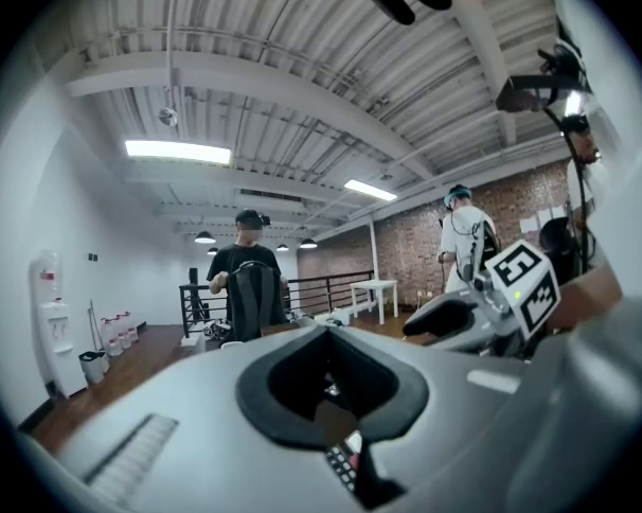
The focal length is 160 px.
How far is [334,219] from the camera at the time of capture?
490.1 cm

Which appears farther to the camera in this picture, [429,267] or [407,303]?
[407,303]

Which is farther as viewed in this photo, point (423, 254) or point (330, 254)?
point (330, 254)

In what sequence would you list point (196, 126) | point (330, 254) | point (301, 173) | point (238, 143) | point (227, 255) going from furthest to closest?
point (330, 254) → point (301, 173) → point (238, 143) → point (196, 126) → point (227, 255)

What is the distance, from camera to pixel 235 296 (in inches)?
29.90

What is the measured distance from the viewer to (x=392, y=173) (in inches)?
109.40

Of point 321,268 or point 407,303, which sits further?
point 321,268

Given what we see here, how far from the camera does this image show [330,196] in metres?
3.31

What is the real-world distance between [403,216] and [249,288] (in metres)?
3.67

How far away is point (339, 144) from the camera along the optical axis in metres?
2.03

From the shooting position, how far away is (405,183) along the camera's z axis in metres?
3.18

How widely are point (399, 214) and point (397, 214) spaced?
58 mm

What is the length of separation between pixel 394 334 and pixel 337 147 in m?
2.99

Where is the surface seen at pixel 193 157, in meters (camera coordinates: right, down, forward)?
(-1.330, -1.018, 1.229)

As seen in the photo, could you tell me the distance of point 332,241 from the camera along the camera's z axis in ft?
16.89

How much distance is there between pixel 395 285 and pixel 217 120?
378.4 centimetres

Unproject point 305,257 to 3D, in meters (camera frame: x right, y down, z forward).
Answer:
(-0.550, 0.019, 5.678)

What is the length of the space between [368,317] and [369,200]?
2.79 metres

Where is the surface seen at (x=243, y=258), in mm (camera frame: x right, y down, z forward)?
(-539, 13, 1043)

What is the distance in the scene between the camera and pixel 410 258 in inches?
130.58

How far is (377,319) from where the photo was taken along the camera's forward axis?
293.8 centimetres

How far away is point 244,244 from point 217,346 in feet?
2.23

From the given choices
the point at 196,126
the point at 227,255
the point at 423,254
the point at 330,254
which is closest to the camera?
the point at 227,255
